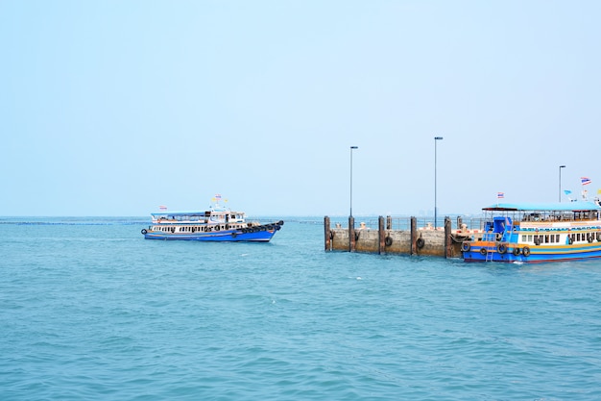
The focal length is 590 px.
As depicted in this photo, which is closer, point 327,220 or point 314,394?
point 314,394

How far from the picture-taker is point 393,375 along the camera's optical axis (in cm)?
1945

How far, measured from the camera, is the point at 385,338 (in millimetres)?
24719

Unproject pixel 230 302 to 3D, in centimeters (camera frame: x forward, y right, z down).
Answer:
(3484, -413, 604)

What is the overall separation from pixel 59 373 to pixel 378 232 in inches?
1909

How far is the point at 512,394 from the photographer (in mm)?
17438

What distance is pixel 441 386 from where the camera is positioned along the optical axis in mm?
18297

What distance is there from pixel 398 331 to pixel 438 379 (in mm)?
7047

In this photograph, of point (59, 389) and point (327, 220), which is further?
point (327, 220)

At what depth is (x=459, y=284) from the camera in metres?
41.6

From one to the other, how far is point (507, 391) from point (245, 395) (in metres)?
7.91

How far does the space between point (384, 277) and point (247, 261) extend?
22.6 metres

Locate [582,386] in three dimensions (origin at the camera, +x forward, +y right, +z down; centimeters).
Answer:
(1819, 873, 574)

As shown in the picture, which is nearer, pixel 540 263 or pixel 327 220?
pixel 540 263

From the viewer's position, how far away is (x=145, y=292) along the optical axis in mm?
39500

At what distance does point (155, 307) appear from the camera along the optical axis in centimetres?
3328

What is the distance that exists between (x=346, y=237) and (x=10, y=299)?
137 feet

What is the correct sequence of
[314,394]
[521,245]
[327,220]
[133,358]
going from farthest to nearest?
[327,220] > [521,245] > [133,358] > [314,394]

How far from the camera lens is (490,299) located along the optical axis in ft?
114

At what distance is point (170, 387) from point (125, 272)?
37728mm

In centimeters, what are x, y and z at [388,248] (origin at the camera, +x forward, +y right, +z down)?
(6469, 968, 529)

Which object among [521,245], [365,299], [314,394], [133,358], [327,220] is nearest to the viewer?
[314,394]

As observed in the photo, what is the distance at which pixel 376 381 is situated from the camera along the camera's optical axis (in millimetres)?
18906
